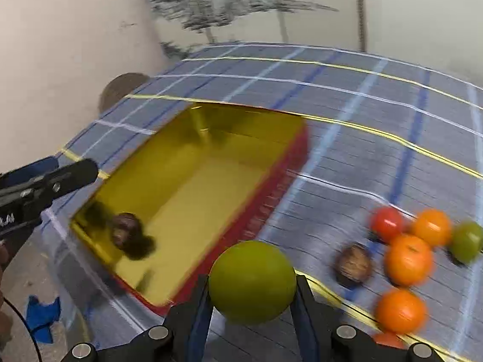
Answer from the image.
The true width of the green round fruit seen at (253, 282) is 3.5 cm.
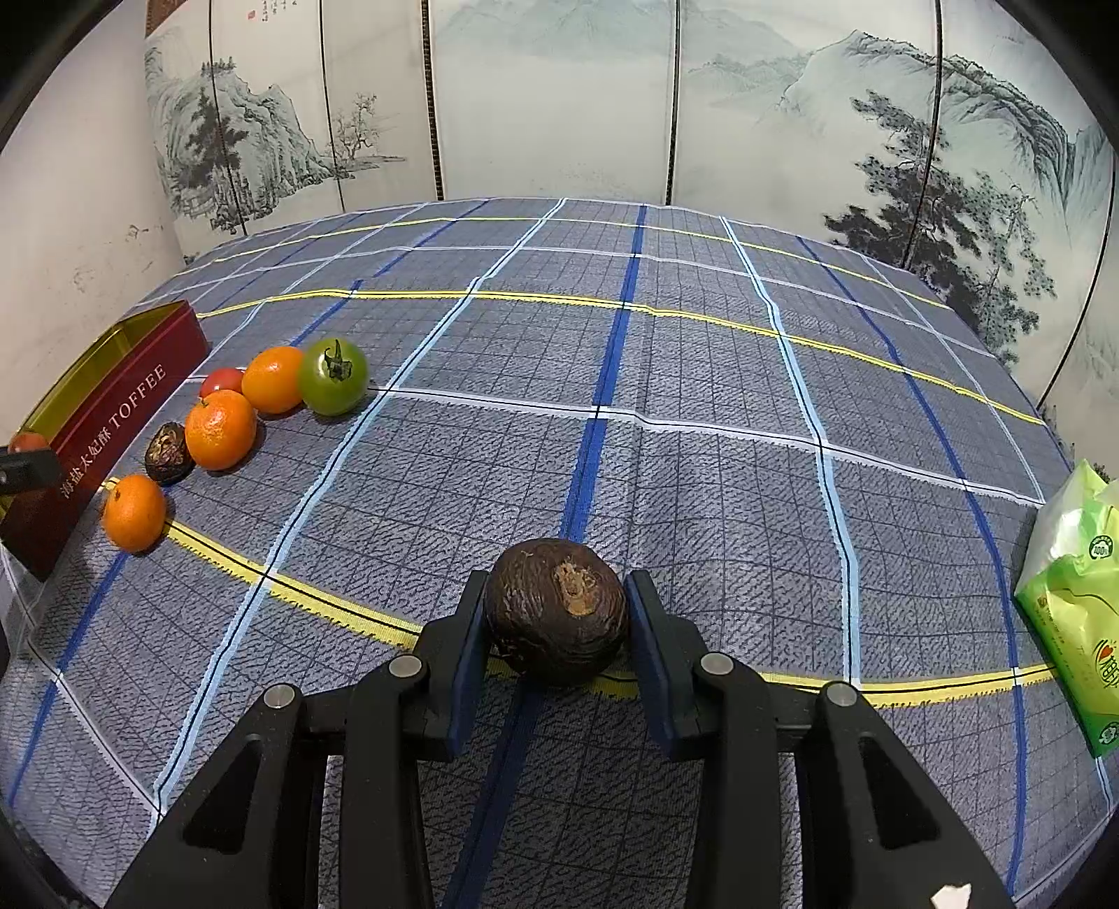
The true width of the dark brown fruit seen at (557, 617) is 3.4 cm.
